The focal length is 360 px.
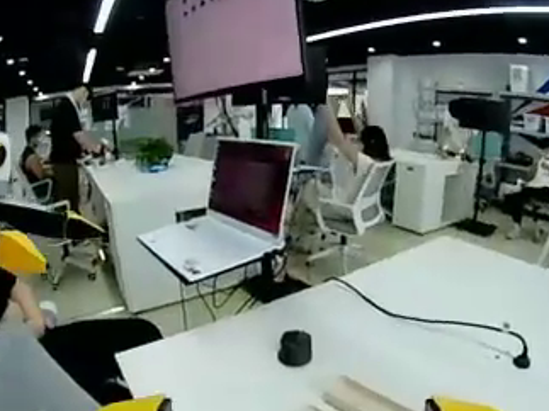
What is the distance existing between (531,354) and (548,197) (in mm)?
3944

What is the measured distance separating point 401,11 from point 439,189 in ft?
8.114

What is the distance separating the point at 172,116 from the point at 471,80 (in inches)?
194.14

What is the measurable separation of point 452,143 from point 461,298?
13.440ft

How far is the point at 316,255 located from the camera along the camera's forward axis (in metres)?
2.800

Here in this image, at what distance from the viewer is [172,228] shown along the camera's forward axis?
40.51 inches

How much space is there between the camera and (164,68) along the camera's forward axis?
18.434 feet

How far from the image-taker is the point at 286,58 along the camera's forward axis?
671mm

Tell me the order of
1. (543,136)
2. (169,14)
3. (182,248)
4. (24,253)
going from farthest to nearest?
1. (543,136)
2. (169,14)
3. (182,248)
4. (24,253)

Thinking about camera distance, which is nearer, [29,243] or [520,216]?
[29,243]

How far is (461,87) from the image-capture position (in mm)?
5380

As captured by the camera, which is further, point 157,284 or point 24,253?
point 157,284

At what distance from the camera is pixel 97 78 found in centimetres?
536.1

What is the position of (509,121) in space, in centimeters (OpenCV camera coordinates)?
(285.3, -111.9, 368.0)

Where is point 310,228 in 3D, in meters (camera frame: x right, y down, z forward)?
(0.307, 0.195, 3.082)

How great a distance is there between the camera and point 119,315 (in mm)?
2161

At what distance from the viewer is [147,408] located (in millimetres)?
87

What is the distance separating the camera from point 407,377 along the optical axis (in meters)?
0.539

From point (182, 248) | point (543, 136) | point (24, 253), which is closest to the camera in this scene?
point (24, 253)

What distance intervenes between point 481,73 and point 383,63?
68.64 inches

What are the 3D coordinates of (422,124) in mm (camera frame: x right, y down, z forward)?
(2456, -1405, 5602)

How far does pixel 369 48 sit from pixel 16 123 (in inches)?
240.25

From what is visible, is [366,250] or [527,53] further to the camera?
[527,53]
